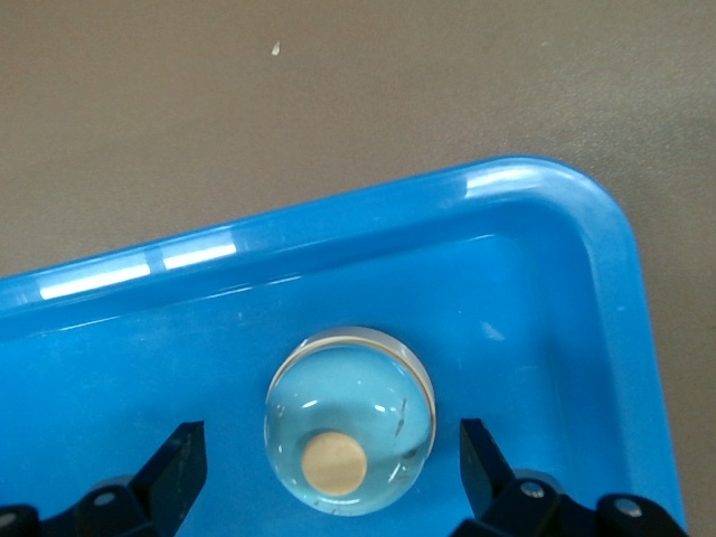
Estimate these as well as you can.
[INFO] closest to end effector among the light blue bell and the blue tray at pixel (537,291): light blue bell
